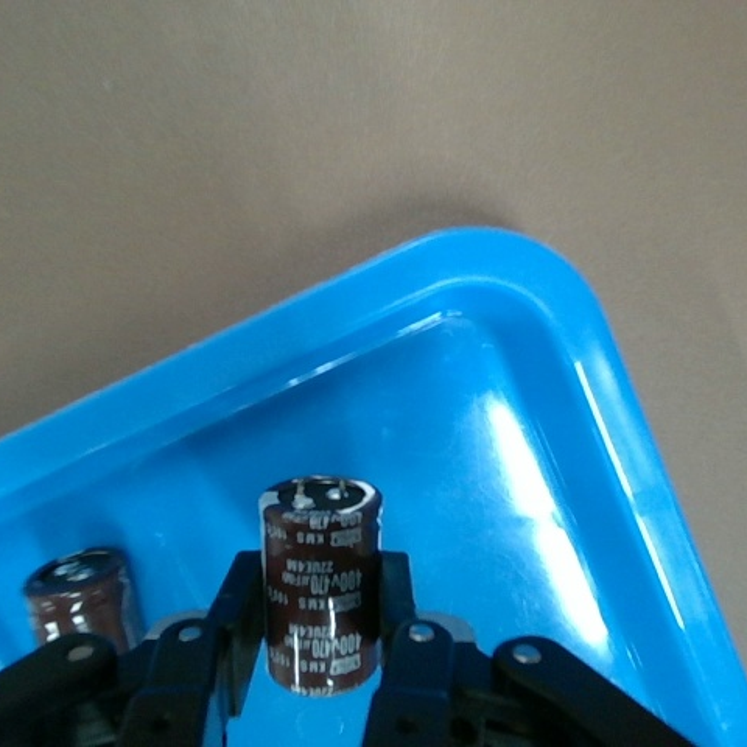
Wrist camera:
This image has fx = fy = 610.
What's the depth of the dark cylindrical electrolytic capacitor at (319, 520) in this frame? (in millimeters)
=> Maybe 134 mm.
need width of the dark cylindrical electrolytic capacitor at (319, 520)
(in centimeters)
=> I'd estimate 3 cm.
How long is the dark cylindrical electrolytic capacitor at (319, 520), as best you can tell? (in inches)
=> Maybe 2 in.
